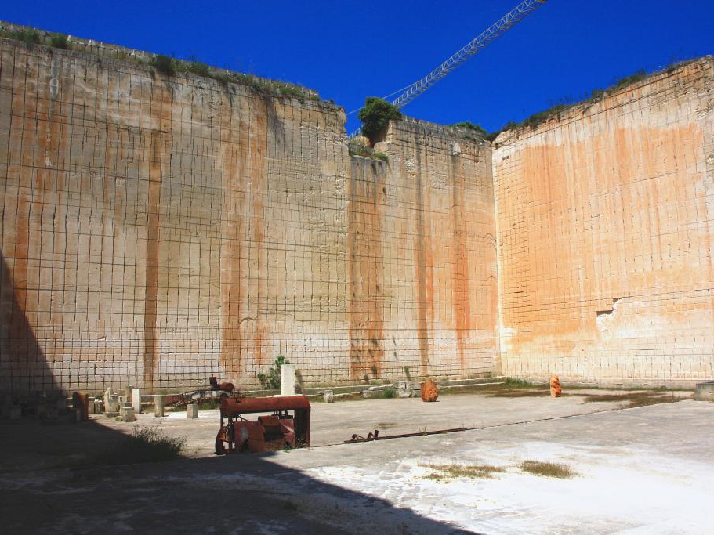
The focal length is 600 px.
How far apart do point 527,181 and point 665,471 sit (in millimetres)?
15693

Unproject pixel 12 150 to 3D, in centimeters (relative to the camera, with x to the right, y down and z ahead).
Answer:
(-795, -270, 1373)

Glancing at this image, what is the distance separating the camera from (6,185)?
44.5 feet

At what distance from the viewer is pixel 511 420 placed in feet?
36.9

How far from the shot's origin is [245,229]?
16.6 m

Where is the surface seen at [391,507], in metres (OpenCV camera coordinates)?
(0.28, 1.98, 5.00)

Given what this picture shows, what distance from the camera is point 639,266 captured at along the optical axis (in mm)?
17331

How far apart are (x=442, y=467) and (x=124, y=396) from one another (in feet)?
31.6

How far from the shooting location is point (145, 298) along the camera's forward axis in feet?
48.8

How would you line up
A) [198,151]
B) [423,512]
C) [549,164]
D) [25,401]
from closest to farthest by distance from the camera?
1. [423,512]
2. [25,401]
3. [198,151]
4. [549,164]

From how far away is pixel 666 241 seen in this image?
1672 centimetres

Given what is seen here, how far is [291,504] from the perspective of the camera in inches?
190

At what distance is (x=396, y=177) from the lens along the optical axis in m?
19.8

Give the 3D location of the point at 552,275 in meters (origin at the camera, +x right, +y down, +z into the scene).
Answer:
(6.35, 0.25, 19.76)

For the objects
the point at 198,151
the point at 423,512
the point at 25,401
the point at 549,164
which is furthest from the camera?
the point at 549,164

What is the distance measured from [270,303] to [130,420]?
19.1 ft

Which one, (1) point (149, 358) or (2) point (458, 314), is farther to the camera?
(2) point (458, 314)

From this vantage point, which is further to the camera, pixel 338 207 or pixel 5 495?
pixel 338 207

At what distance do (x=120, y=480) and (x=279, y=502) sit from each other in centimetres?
179

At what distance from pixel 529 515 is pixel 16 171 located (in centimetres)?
1348

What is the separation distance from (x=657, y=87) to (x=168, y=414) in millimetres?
15778

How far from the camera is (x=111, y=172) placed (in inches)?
586

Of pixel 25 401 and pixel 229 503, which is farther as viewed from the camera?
pixel 25 401
